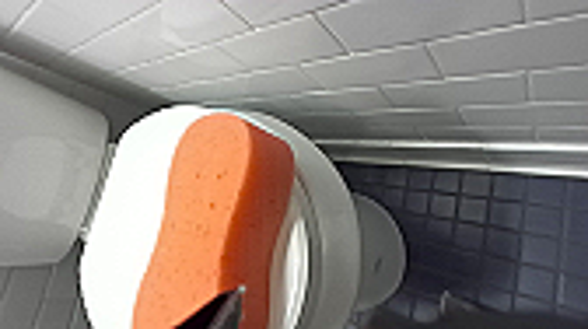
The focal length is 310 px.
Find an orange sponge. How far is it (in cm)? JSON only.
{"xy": [232, 173], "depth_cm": 25.0}
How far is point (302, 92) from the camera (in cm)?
48.4
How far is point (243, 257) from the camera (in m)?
0.252
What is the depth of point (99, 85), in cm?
71.4
